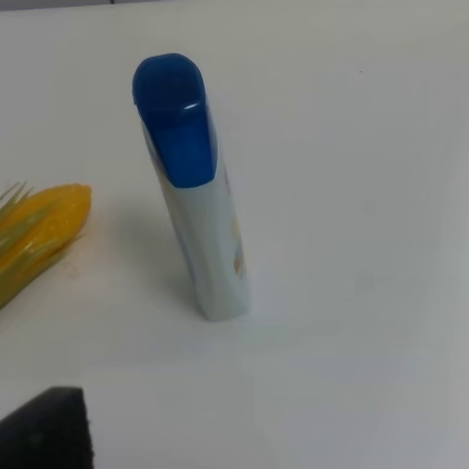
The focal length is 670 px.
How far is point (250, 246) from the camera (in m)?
0.461
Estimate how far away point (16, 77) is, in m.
0.567
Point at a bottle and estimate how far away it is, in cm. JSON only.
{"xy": [192, 188], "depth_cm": 32.2}
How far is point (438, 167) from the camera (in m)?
0.506
